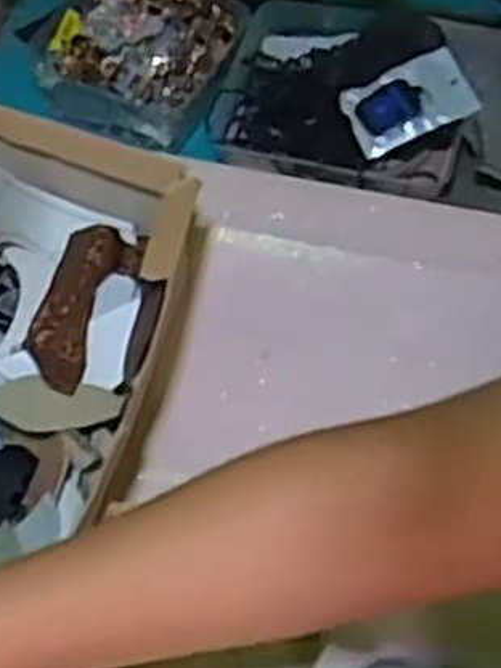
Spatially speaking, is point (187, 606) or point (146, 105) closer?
point (187, 606)

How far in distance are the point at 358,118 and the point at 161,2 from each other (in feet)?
0.742

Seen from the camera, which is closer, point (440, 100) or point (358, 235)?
point (358, 235)

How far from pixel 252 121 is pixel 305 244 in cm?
20.2

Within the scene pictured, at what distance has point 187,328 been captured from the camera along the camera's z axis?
0.690 metres

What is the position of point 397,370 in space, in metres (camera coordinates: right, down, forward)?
(0.091, 0.022, 0.702)

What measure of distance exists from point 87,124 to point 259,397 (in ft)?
1.275

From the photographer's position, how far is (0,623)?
39.5 centimetres

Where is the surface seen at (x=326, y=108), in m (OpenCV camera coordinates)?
(0.064, -0.192, 0.923)

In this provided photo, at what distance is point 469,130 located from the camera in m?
0.901

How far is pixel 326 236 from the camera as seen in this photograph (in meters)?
0.747

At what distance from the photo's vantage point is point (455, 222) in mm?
745

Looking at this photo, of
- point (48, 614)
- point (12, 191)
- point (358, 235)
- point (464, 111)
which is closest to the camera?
point (48, 614)

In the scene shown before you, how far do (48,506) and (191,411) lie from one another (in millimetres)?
122

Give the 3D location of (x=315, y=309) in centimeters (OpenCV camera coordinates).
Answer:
(4.1, -1.7, 71.2)

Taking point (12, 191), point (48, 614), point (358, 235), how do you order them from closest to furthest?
point (48, 614) → point (12, 191) → point (358, 235)

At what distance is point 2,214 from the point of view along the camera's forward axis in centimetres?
66.6

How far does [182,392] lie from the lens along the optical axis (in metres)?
0.685

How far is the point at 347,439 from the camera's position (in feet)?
1.368

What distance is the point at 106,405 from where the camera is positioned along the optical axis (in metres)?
0.628

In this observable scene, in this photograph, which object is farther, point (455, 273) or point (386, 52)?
point (386, 52)

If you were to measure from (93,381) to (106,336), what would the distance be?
0.028 meters

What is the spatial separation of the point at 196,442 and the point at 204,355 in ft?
0.179
